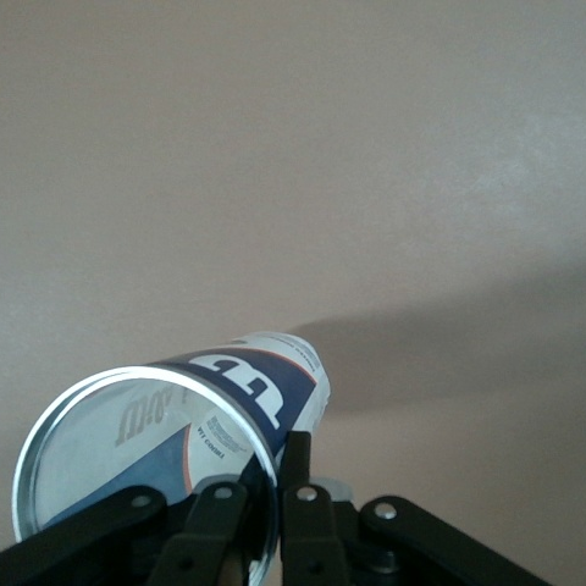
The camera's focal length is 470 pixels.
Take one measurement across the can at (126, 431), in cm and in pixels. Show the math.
True span: about 7.4 cm
Edge pixels: (41, 416), (279, 460)
Span in pixels = sqrt((279 - 41)^2 + (460 - 416)^2) = 242 px
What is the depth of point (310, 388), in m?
0.208
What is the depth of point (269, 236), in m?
0.364
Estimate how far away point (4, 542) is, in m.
0.367
